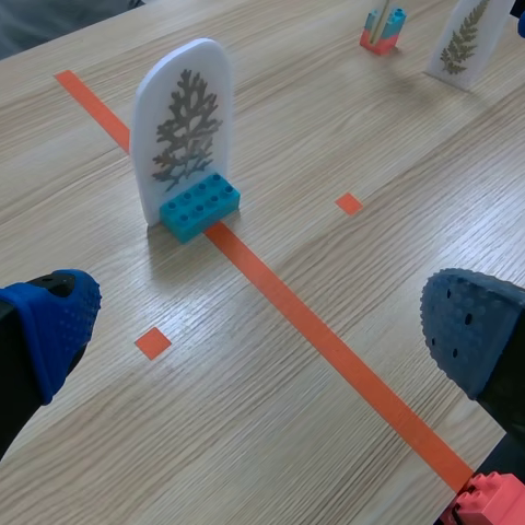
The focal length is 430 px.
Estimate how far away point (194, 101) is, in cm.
29.7
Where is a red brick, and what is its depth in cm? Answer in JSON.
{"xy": [502, 505], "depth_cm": 25.3}
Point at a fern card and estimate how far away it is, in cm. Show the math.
Pixel: (465, 38)
Edges: (445, 25), (493, 48)
Size in the image = sqrt((493 - 445)**2 + (48 - 25)**2) = 53 px
Physical size ~ 5.5 cm
Depth = focal length * physical size / size in the image = 430 * 5.5 / 53 = 44.6 cm
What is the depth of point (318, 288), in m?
0.348
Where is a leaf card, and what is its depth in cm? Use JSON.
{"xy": [185, 131], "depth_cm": 31.3}
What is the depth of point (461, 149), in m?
0.436
